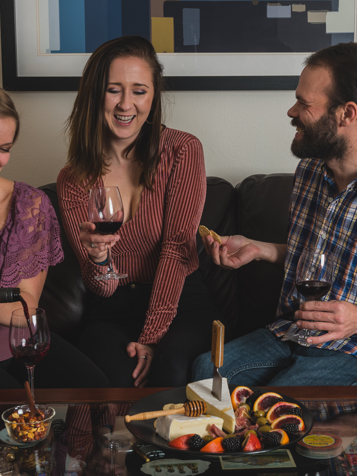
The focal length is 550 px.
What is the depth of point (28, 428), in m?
1.11
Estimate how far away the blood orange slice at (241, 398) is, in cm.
122.7
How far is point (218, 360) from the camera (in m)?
1.14
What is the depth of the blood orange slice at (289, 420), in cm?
109.9
